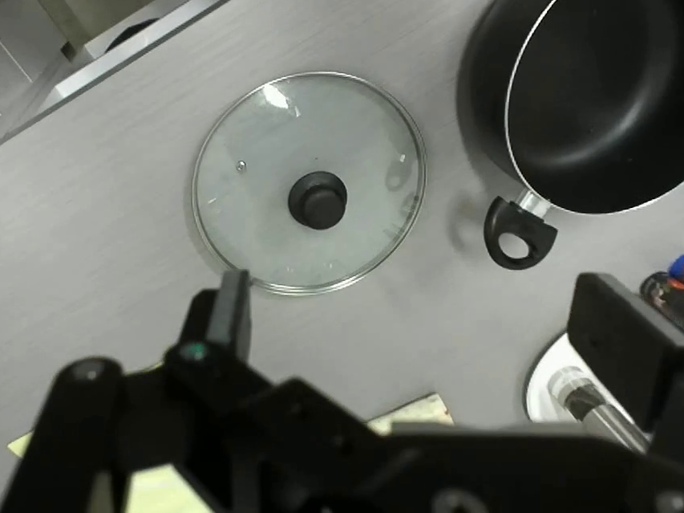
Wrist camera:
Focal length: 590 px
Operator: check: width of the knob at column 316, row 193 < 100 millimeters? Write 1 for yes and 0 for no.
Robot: 1
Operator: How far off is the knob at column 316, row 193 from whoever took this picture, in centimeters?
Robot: 59.3 centimeters
